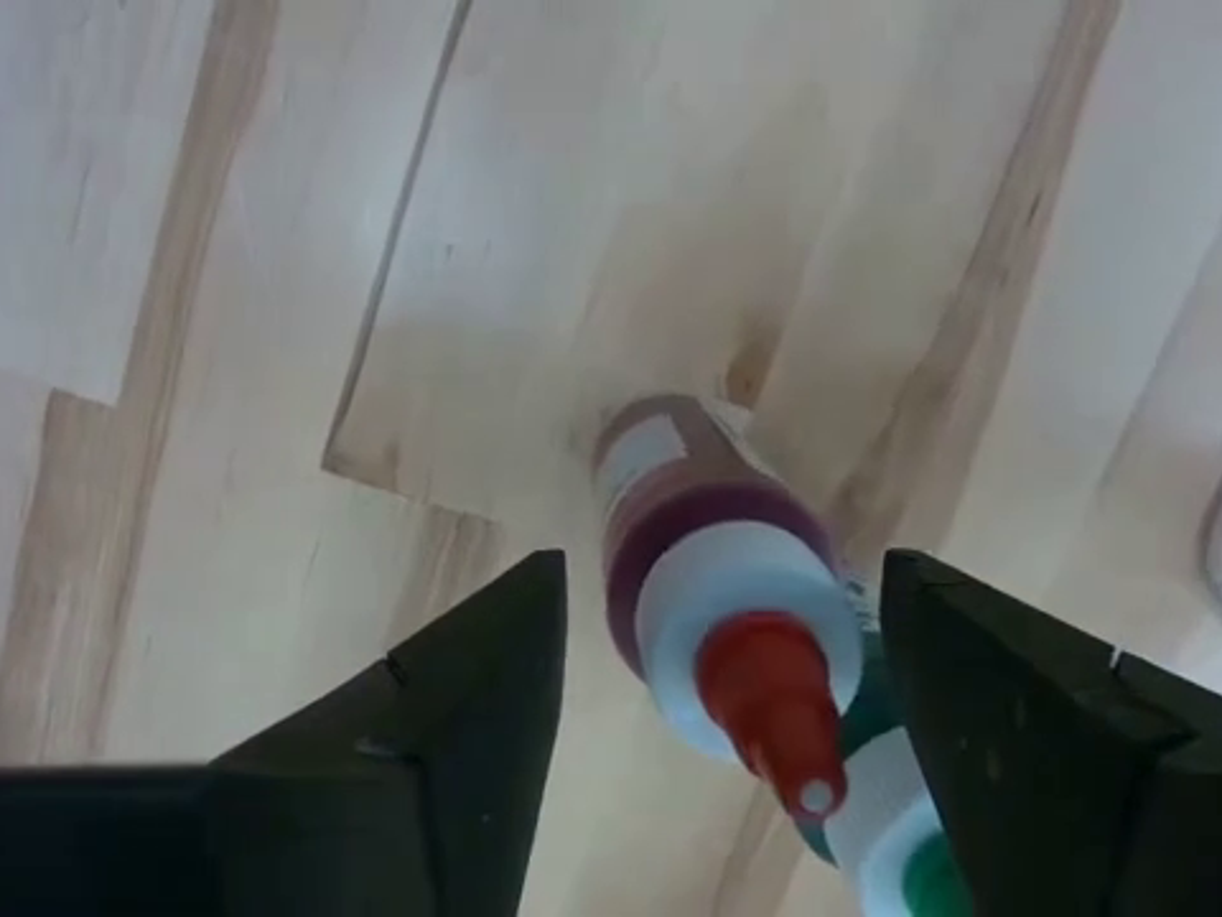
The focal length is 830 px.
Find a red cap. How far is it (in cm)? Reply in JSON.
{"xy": [759, 661], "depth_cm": 8.9}
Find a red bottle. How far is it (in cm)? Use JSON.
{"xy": [731, 612], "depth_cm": 9.6}
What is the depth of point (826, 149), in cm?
17.9
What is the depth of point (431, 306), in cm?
17.7
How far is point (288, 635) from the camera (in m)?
0.190
